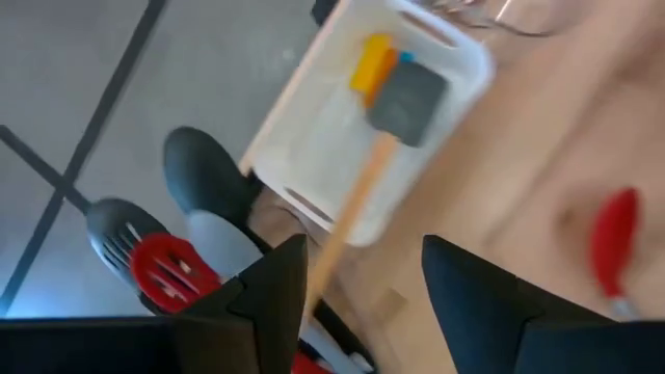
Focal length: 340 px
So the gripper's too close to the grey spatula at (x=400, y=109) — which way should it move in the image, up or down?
down

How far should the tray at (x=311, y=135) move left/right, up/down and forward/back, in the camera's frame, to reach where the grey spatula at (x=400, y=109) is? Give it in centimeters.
9.2 to the right; 1.8 up; 4.6 back

